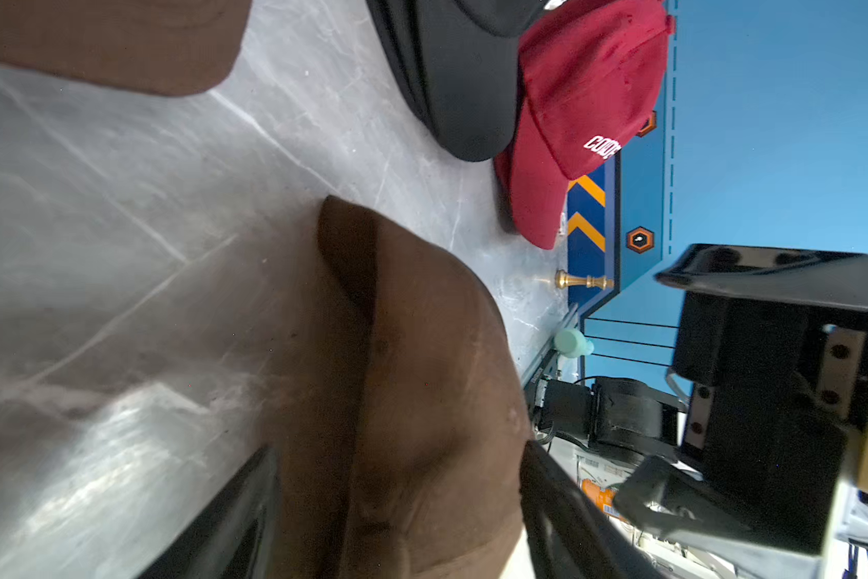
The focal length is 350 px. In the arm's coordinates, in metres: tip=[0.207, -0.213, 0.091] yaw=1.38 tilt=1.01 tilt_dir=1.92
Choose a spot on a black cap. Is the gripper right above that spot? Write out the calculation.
Black cap: pixel (453, 12)
Spot straight below the gripper: (246, 393)
Error right in the image ≈ 0.100 m
Error up in the image ≈ 0.182 m
Image right, in the arm's axes = (cos(yaw), sin(yaw)) = (cos(1.38), sin(1.38)) = (0.190, 0.982)
Image up, in the arm's axes = (-sin(yaw), cos(yaw)) = (-0.982, 0.190)
Move = error right * image right + error up * image up = 0.100 * (0.190, 0.982) + 0.182 * (-0.982, 0.190) = (-0.160, 0.133) m
Target = tip + move = (0.207, -0.213) + (-0.160, 0.133) = (0.047, -0.080) m
Length of the move = sqrt((-0.160)^2 + 0.133^2) = 0.208 m
Lined up (within 0.02 m)? 0.208 >= 0.02, so no
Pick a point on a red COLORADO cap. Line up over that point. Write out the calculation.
Red COLORADO cap: pixel (593, 51)
Spot straight below the gripper: (246, 393)
Error right in the image ≈ 0.252 m
Error up in the image ≈ 0.213 m
Image right, in the arm's axes = (cos(yaw), sin(yaw)) = (cos(1.38), sin(1.38)) = (0.190, 0.982)
Image up, in the arm's axes = (-sin(yaw), cos(yaw)) = (-0.982, 0.190)
Move = error right * image right + error up * image up = 0.252 * (0.190, 0.982) + 0.213 * (-0.982, 0.190) = (-0.161, 0.288) m
Target = tip + move = (0.207, -0.213) + (-0.161, 0.288) = (0.046, 0.075) m
Length of the move = sqrt((-0.161)^2 + 0.288^2) = 0.330 m
Lined up to begin with (within 0.02 m)? 0.330 >= 0.02, so no
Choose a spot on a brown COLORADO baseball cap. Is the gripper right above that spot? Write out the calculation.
Brown COLORADO baseball cap: pixel (131, 25)
Spot straight below the gripper: (246, 393)
Error right in the image ≈ -0.045 m
Error up in the image ≈ 0.107 m
Image right, in the arm's axes = (cos(yaw), sin(yaw)) = (cos(1.38), sin(1.38)) = (0.190, 0.982)
Image up, in the arm's axes = (-sin(yaw), cos(yaw)) = (-0.982, 0.190)
Move = error right * image right + error up * image up = -0.045 * (0.190, 0.982) + 0.107 * (-0.982, 0.190) = (-0.114, -0.024) m
Target = tip + move = (0.207, -0.213) + (-0.114, -0.024) = (0.093, -0.237) m
Length of the move = sqrt((-0.114)^2 + (-0.024)^2) = 0.116 m
Lined up (within 0.02 m)? 0.116 >= 0.02, so no
